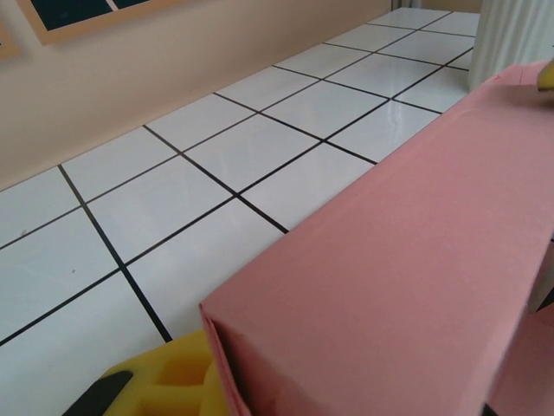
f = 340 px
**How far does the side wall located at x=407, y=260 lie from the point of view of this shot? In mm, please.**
Approximately 69 millimetres.

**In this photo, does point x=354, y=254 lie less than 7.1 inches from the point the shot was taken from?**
Yep.

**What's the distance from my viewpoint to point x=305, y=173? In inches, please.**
11.2 inches.

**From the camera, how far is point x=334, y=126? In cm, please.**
About 33.2 centimetres.

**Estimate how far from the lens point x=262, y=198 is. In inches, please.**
About 10.6 inches.

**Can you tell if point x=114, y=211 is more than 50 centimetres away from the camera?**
Nope.

